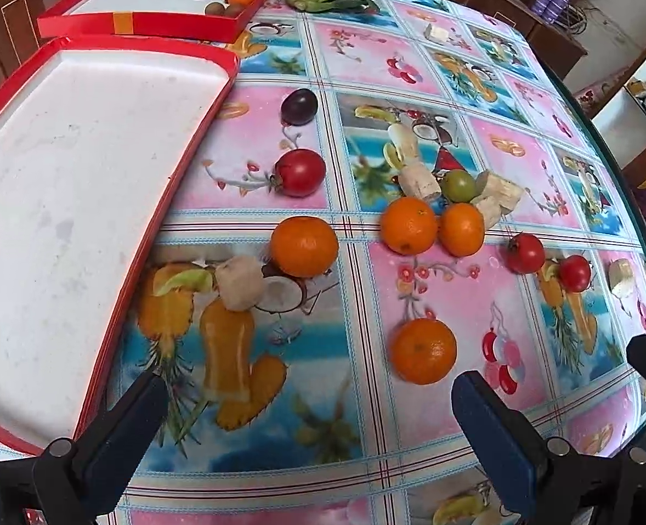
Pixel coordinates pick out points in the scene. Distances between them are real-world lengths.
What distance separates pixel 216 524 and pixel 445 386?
150 millimetres

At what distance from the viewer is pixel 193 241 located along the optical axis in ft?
0.615

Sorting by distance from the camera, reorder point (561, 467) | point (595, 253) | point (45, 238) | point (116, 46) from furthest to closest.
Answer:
point (595, 253) → point (116, 46) → point (45, 238) → point (561, 467)

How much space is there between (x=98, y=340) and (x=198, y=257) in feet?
0.244

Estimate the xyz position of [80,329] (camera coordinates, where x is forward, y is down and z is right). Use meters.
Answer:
(0.144, 0.035, -0.129)

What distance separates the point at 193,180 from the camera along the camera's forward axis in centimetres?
20.5

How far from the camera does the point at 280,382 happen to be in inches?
6.53

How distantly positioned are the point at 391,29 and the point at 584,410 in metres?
0.475

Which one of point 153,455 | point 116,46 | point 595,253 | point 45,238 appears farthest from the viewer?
point 595,253

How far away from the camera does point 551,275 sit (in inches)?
9.74

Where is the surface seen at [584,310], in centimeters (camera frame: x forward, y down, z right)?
(24.2, 4.1, 24.3)

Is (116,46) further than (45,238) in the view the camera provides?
Yes

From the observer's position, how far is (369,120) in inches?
10.47

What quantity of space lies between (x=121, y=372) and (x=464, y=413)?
0.524ft

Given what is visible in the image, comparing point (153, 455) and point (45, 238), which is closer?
point (153, 455)

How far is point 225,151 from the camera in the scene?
0.722ft

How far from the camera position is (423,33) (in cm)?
39.5

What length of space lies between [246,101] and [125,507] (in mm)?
287

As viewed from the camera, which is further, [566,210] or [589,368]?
[566,210]

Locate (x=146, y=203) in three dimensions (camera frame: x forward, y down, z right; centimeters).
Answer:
(18.4, -3.7, -10.7)

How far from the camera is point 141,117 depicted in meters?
0.209

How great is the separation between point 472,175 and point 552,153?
0.182 metres

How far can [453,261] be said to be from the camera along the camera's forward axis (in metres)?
0.224
